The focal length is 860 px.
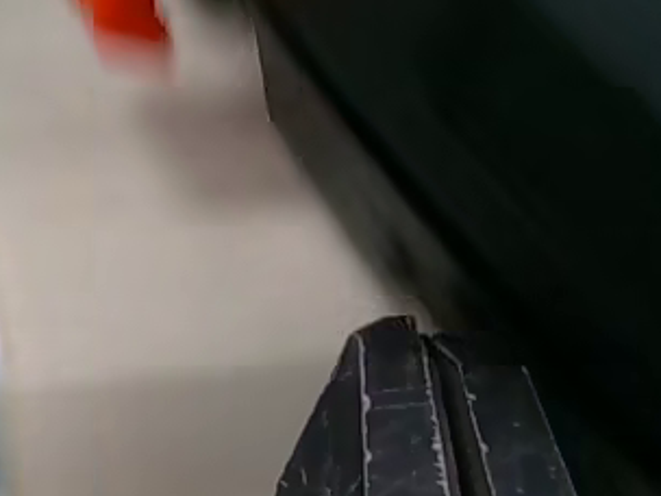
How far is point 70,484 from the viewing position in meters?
0.101

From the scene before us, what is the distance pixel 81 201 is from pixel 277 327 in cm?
3.7

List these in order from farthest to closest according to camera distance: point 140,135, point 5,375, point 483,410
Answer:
point 140,135, point 5,375, point 483,410

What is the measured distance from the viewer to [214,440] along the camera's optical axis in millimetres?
105

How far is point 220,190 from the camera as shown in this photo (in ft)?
0.432

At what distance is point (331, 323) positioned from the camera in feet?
0.382

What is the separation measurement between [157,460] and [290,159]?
0.175 feet

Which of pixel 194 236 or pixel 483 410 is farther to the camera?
pixel 194 236

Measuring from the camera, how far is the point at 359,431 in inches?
2.71

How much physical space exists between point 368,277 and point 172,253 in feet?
0.092

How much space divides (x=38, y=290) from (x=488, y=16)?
0.230 ft

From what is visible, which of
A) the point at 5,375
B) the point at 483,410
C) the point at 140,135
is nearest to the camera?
the point at 483,410

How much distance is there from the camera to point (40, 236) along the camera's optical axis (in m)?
0.125

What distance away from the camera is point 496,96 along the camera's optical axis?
0.088 meters

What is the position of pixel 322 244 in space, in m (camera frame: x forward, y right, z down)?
(0.125, -0.001, 0.000)

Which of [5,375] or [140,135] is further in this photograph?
[140,135]

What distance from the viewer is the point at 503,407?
2.85 inches

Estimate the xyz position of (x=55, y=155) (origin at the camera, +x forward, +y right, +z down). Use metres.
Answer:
(0.135, -0.042, -0.014)

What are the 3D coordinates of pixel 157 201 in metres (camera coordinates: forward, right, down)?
(0.130, -0.026, -0.007)

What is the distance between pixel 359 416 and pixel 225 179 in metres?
0.069

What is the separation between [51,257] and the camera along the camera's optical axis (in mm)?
122

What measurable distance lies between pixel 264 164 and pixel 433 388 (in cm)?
6.8
